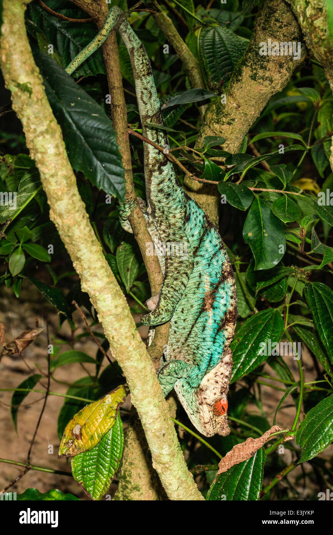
- the yellow leaf seen at x=91, y=423 observed depth (centimeters): 61.4
- the green leaf seen at x=84, y=129 observed depth (centimeters): 49.7
- the yellow leaf seen at x=91, y=423 grip opening (centimeters): 4.2
- the green leaf seen at x=84, y=129 size along longest axis (centimeters): 16.6
- max dimension of the yellow leaf seen at x=91, y=423 (centimeters): 11.4
